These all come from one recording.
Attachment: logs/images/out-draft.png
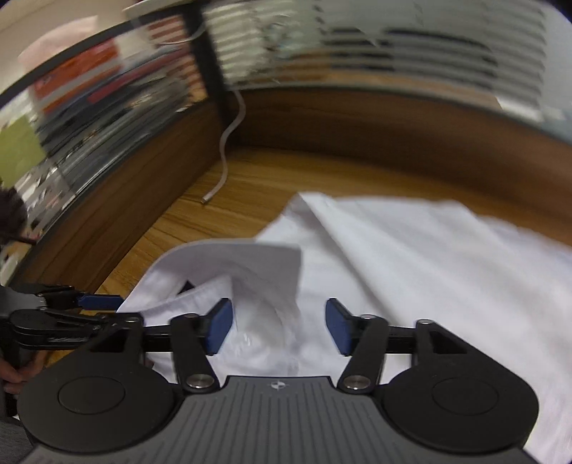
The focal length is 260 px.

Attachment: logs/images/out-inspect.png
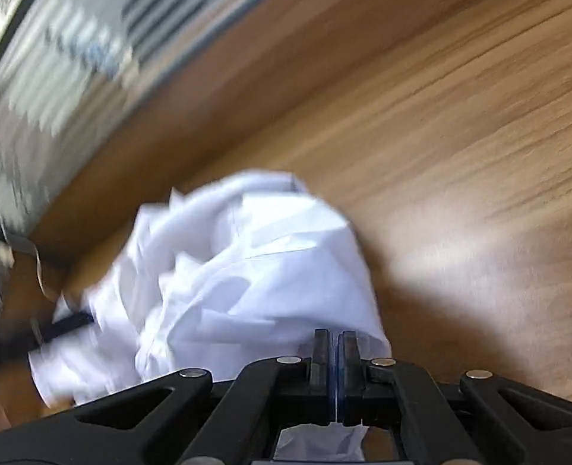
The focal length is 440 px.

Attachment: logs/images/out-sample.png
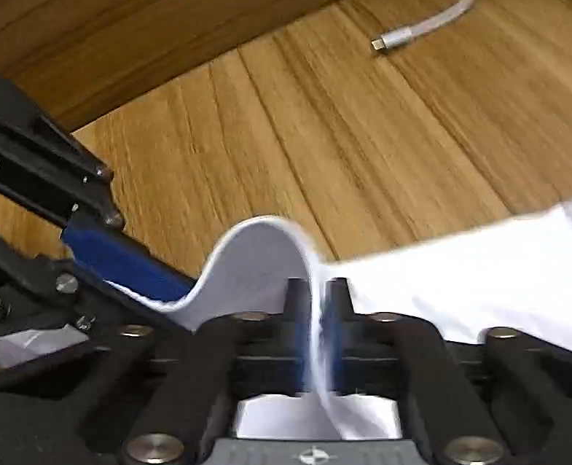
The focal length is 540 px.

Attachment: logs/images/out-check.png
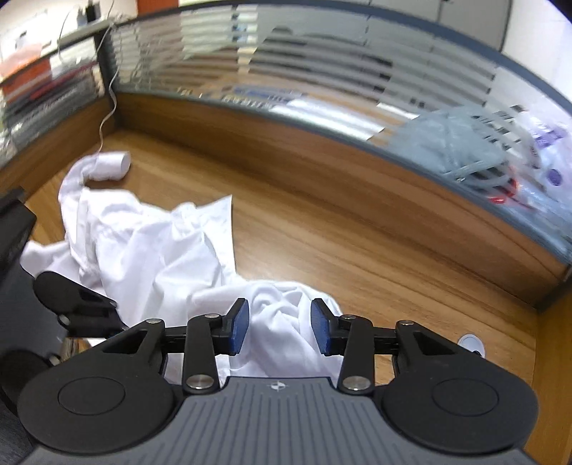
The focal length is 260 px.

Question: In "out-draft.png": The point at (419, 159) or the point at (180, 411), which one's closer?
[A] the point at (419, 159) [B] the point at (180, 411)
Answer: B

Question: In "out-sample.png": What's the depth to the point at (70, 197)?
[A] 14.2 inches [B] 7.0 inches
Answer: B

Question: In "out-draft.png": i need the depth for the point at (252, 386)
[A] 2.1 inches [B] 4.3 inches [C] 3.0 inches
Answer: A

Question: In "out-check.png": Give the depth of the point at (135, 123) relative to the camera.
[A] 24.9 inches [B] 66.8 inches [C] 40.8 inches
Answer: A

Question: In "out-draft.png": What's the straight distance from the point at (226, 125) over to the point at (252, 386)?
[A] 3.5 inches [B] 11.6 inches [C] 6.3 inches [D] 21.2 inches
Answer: D

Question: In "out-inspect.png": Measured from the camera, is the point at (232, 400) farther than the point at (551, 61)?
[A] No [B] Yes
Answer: A

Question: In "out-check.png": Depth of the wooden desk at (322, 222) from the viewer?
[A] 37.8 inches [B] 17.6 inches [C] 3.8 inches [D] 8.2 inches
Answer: B

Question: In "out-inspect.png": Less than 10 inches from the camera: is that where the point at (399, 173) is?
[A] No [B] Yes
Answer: A

